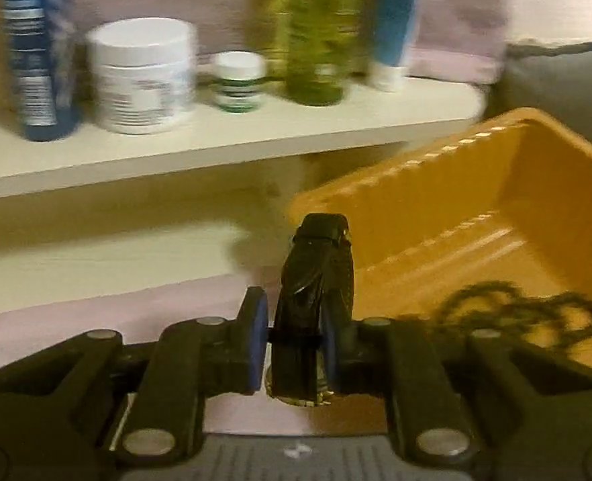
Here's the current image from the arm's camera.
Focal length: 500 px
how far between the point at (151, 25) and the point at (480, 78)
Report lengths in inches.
11.1
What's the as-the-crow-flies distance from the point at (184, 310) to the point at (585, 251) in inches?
10.8
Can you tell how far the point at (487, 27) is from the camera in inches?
15.2
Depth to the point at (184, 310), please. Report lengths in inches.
11.9
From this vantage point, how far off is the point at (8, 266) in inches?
12.6
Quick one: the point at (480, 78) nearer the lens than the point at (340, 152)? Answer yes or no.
No.
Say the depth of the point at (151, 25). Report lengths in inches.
10.9
